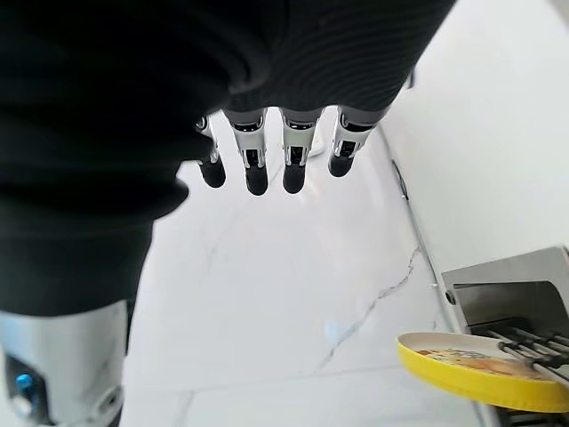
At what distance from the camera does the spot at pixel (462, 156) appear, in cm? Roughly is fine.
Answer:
It's 37 cm away.
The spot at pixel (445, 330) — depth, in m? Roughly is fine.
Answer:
Close to 0.59 m.
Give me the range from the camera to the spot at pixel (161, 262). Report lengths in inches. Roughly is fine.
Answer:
Estimated at 35 in.
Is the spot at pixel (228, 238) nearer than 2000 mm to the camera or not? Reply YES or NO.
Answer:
YES
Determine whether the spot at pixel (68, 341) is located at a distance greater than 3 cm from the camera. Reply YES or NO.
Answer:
YES
